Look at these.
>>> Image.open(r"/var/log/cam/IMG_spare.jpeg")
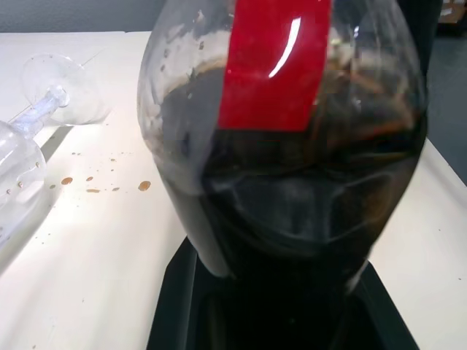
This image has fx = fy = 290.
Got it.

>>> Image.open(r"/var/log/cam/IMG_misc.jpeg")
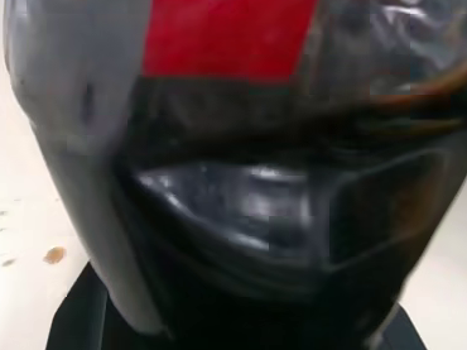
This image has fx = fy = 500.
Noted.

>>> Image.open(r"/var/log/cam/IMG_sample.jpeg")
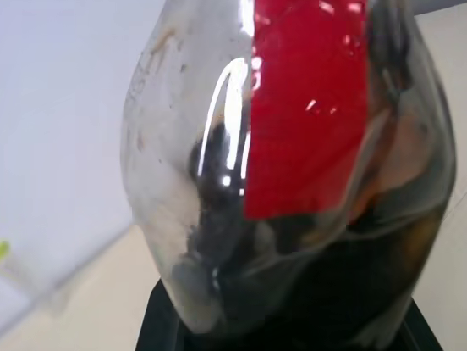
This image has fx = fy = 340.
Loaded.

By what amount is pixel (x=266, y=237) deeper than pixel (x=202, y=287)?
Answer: 2 cm.
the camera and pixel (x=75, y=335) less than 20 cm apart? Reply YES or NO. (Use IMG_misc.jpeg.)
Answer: YES.
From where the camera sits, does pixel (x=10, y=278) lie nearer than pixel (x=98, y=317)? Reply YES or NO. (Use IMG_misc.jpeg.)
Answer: NO.
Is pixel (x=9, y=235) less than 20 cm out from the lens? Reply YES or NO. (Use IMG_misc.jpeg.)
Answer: NO.
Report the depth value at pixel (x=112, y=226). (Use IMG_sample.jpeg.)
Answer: 55 cm.
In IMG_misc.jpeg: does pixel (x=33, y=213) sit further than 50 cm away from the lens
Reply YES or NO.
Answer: NO.
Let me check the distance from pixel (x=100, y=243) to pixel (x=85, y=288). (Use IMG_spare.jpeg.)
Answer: 3 cm.
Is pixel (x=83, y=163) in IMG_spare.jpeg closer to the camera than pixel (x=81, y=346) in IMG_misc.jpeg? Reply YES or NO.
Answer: NO.
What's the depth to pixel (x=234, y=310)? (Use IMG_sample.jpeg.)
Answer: 6 cm.
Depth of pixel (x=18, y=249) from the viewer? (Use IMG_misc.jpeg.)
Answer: 23 cm.
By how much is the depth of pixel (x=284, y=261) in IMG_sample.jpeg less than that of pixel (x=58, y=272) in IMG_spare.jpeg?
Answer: 10 cm.
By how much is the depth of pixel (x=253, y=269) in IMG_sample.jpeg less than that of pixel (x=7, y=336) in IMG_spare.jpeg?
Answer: 7 cm.
